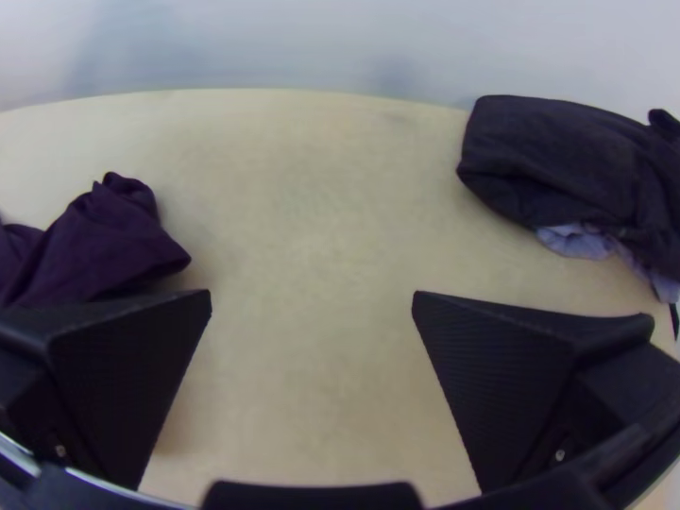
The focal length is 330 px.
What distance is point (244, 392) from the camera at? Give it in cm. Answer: 17.7 cm
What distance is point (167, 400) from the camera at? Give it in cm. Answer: 7.4 cm
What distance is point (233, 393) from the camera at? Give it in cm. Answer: 17.6 cm
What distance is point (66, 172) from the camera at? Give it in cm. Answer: 26.5 cm
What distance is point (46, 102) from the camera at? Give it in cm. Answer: 48.7 cm
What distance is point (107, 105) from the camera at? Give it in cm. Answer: 33.3 cm
